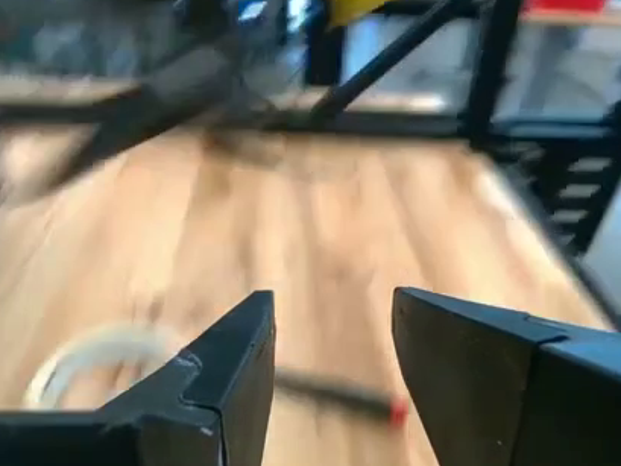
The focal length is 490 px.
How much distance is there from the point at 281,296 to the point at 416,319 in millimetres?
320

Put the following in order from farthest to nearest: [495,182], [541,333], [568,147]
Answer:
[568,147] → [495,182] → [541,333]

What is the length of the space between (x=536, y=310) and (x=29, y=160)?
0.56 metres

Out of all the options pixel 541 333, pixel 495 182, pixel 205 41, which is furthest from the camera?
pixel 495 182

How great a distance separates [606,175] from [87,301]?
0.70m

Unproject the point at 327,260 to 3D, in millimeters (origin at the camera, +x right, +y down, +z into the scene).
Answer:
(15, 25, 455)

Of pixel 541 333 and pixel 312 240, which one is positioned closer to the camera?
pixel 541 333

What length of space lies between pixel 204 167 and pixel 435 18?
33.2 cm

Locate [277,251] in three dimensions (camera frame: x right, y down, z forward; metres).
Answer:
(-0.032, 0.017, 0.460)

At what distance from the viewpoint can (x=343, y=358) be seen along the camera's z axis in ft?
1.19

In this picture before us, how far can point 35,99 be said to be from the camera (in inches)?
26.11

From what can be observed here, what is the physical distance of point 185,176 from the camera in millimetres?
558

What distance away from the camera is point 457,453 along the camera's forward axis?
76 millimetres

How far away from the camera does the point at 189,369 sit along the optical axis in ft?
0.22

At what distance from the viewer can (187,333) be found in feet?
1.21

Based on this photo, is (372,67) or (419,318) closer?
(419,318)

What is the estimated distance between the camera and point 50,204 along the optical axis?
492mm

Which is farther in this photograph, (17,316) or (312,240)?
(312,240)

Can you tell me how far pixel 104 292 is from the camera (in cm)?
39.6

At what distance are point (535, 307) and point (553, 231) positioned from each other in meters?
0.14

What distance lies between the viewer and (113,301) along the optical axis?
38.9 centimetres

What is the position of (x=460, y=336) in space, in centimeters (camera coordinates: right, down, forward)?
(2.4, 1.7, 8.0)
